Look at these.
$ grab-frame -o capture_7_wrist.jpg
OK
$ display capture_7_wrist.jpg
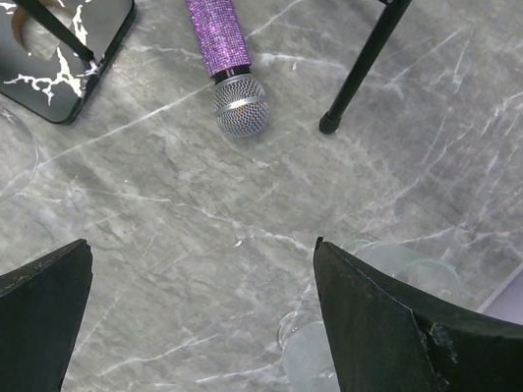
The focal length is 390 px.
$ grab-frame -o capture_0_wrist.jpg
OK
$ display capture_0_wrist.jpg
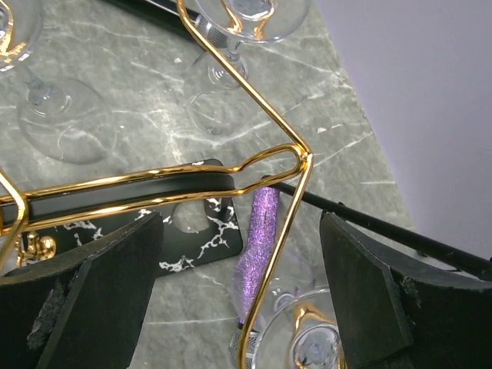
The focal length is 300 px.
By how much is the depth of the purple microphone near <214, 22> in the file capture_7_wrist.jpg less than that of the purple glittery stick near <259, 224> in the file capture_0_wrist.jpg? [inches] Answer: 3.1 inches
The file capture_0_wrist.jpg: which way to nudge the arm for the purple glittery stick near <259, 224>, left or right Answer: right
